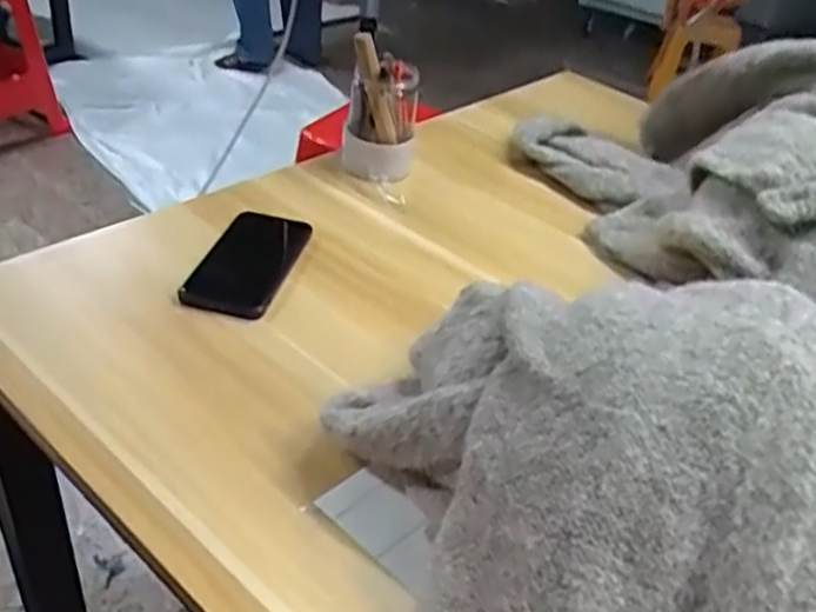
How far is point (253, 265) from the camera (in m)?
0.726
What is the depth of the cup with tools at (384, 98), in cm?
87.9
